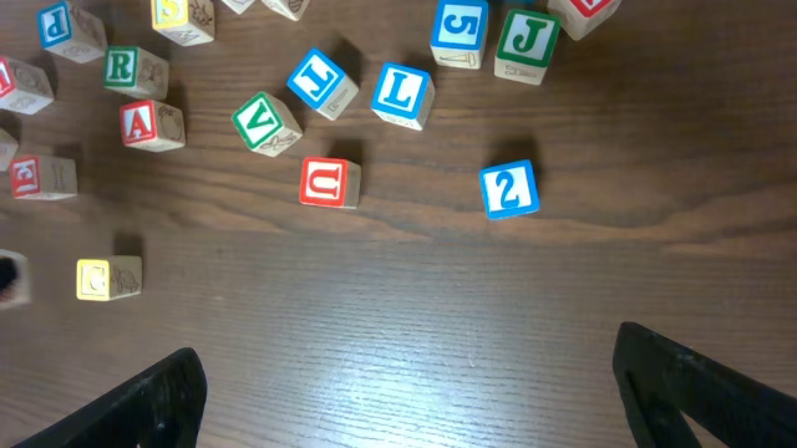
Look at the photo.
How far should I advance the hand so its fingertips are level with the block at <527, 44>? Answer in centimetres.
18 centimetres
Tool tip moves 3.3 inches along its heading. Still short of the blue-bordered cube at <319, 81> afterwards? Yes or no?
Yes
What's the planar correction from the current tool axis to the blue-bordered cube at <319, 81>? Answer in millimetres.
49 millimetres to the left / 46 millimetres up
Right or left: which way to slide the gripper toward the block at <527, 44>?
Right
